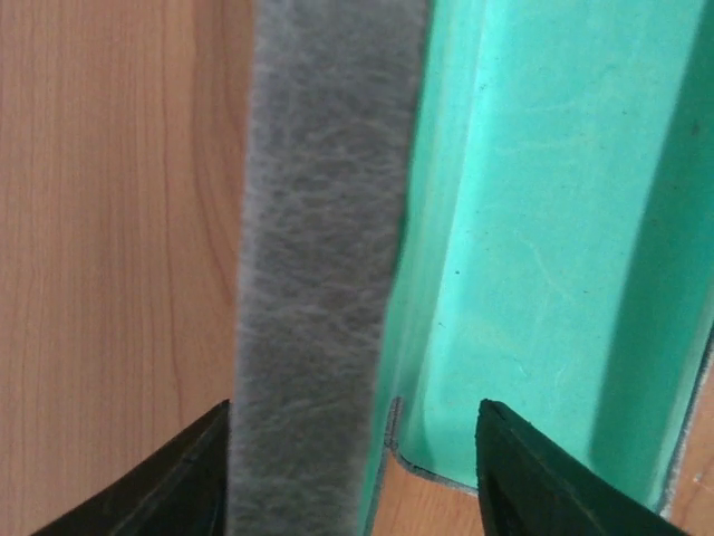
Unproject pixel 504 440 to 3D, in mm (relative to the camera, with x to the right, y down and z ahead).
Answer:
(27, 30, 76)

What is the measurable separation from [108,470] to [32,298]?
8.3cm

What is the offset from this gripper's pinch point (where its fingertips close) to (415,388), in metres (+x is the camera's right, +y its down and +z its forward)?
(0.017, 0.001, 0.037)

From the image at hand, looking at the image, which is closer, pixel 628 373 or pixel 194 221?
pixel 628 373

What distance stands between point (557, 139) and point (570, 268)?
0.033 meters

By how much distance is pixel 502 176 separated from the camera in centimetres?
11.3

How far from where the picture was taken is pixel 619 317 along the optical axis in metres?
0.109

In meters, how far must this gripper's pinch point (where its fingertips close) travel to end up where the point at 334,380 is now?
0.049

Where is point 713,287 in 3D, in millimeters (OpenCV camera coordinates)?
(84, 4, 101)

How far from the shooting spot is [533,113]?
10.8 cm

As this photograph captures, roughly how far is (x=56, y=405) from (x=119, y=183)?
0.113 meters

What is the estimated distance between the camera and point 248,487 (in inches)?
2.19

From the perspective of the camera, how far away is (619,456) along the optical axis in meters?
0.114

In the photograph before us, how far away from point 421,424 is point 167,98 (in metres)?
0.135

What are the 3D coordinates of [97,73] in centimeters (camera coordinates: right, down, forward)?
(-9.2, -7.1, 15.6)

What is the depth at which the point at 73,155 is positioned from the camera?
167 millimetres

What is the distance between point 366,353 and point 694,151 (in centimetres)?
9.6

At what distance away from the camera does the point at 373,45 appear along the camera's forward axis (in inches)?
1.69

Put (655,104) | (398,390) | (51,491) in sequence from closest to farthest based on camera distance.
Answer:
(655,104), (398,390), (51,491)

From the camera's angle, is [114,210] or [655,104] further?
[114,210]

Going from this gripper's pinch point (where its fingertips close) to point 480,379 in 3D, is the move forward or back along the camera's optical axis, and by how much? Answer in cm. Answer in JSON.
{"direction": "forward", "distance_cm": 2.9}

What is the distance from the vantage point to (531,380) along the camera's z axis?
4.70 inches

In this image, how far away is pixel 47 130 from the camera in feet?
0.558

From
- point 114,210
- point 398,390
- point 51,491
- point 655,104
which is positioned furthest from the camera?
point 51,491

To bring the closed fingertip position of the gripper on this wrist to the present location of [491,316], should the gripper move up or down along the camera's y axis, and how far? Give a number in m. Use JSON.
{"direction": "up", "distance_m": 0.022}

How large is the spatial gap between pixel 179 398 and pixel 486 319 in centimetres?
12.1
